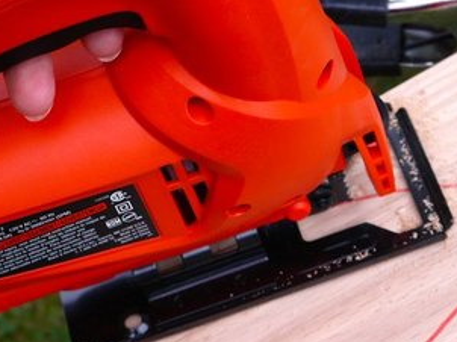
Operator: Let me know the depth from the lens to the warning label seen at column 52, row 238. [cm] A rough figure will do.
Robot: 56 centimeters
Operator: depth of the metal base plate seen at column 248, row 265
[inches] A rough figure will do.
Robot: 23 inches
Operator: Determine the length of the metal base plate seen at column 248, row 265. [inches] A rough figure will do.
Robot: 6 inches
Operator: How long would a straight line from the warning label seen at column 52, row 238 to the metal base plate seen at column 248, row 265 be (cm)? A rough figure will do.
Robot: 8 centimeters
